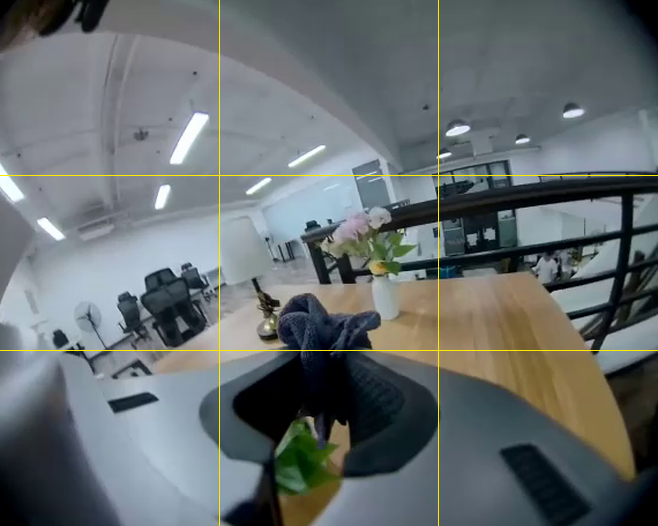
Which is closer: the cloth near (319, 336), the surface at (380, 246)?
The cloth near (319, 336).
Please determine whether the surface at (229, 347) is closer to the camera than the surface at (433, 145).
Yes.
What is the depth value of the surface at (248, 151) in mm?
3809 millimeters.
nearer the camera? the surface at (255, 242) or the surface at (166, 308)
The surface at (255, 242).
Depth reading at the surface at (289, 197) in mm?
5326 millimeters.
